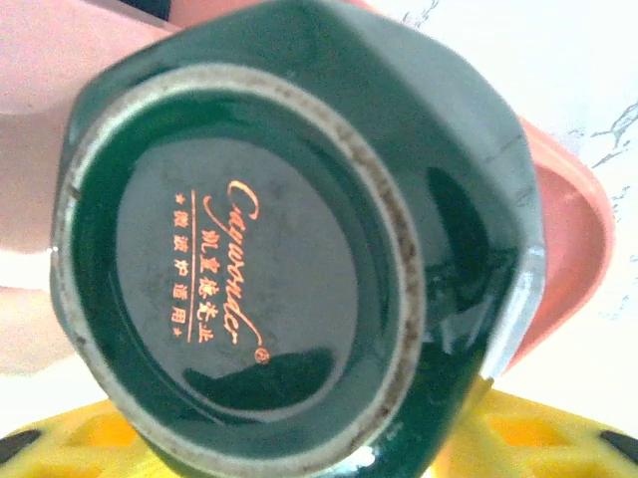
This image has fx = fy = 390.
Does point (x=53, y=378) lie beyond 0.11 m of the camera? Answer in JSON.
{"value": true}
Could you check if point (x=632, y=343) is closer to the camera than 0.2 m? Answer in JSON.
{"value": true}
Who is nearer to the camera, point (x=614, y=111) or point (x=175, y=424)? Answer in JSON.
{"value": "point (x=175, y=424)"}
Estimate the true distance between point (x=622, y=166) and point (x=632, y=343). [meters] Answer in JSON.
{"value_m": 0.059}
What is the direct line distance between point (x=611, y=22) and point (x=619, y=40)? [meters] Answer in JSON.
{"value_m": 0.006}
